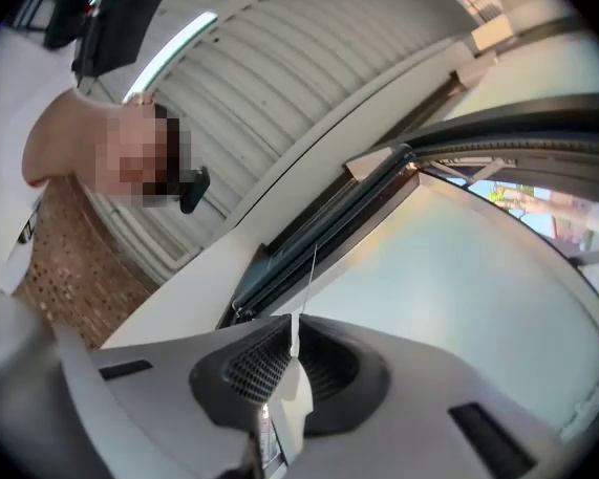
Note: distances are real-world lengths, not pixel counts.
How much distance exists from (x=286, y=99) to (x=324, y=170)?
2.669ft

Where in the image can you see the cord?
(308, 282)

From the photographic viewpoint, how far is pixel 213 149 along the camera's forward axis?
4.157ft

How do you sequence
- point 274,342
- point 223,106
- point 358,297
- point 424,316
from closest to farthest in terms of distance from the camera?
1. point 274,342
2. point 424,316
3. point 358,297
4. point 223,106

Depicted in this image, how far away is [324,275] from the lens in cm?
53.2

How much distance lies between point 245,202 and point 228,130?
740mm

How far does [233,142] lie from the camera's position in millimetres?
1260

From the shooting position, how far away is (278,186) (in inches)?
44.48

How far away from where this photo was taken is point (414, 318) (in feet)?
0.97

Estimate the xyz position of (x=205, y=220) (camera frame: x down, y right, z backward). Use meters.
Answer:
(-0.195, -0.982, -1.494)

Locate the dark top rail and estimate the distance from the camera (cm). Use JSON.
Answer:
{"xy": [326, 222], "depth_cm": 47.9}

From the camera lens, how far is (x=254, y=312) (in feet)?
1.81

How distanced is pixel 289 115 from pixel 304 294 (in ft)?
4.83

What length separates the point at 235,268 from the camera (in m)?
0.84

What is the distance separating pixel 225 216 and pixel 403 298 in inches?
61.98

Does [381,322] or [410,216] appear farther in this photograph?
[410,216]

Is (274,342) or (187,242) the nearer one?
(274,342)

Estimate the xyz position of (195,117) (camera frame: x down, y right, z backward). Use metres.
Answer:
(-1.170, -0.990, -1.120)

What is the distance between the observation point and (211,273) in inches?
26.44
